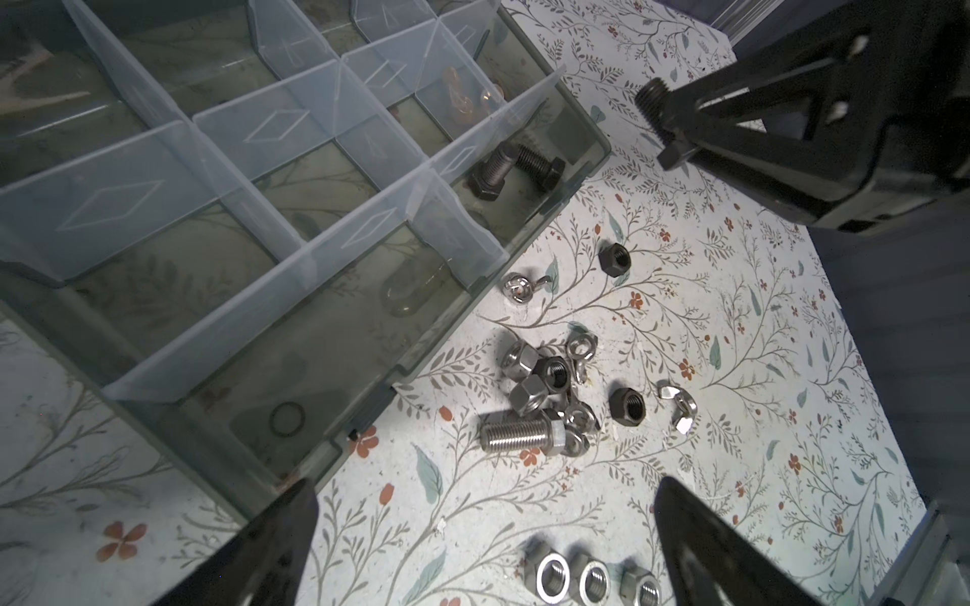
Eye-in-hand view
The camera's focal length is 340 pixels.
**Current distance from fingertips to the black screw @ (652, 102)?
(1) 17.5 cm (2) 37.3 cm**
(1) 17.5 cm

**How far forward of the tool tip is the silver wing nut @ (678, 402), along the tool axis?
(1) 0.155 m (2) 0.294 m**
(1) 0.155 m

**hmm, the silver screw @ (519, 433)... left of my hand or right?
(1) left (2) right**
(2) right

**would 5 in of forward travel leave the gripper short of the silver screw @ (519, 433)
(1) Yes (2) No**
(2) No

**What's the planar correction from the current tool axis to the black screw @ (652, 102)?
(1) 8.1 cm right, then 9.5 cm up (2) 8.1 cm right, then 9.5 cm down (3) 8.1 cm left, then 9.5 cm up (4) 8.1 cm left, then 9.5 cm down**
(1) 8.1 cm right, then 9.5 cm up

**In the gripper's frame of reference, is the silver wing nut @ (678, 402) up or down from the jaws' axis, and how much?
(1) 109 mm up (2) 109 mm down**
(2) 109 mm down

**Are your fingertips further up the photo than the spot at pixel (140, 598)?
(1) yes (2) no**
(1) yes

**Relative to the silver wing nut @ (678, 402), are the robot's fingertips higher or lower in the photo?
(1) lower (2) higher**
(1) lower

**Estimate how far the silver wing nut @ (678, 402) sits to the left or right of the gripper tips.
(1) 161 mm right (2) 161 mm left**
(1) 161 mm right

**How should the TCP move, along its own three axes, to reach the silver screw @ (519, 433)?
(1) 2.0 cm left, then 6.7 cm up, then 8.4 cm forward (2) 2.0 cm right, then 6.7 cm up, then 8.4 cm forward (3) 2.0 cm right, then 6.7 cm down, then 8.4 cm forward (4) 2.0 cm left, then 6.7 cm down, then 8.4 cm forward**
(3) 2.0 cm right, then 6.7 cm down, then 8.4 cm forward

